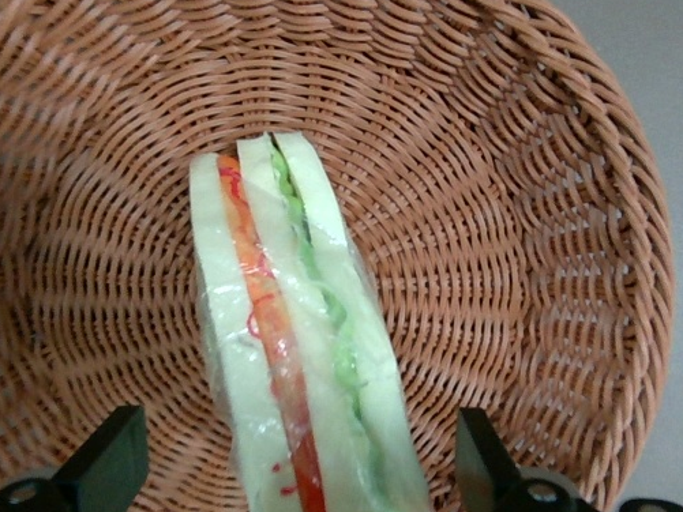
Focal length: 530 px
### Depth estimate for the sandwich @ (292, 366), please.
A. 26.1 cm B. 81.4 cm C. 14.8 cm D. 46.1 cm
C

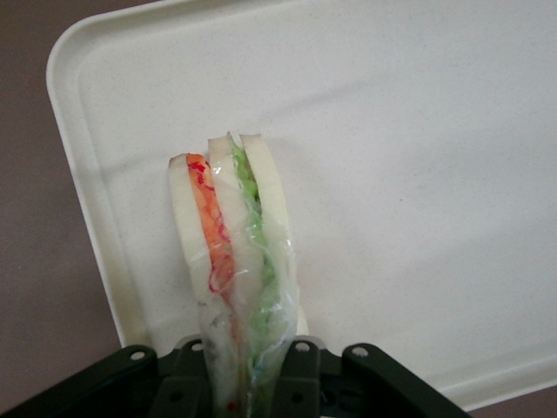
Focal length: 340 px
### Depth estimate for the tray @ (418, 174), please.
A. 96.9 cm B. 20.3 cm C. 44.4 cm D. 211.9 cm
B

